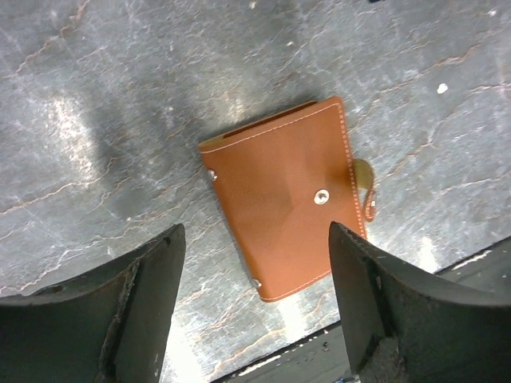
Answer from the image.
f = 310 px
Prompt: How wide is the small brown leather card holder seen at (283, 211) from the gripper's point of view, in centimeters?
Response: 9.0 cm

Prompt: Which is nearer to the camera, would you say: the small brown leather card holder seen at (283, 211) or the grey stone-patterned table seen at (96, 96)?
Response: The grey stone-patterned table

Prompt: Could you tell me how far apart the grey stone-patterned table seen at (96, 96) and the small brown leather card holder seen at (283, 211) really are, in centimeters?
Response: 10.9 cm

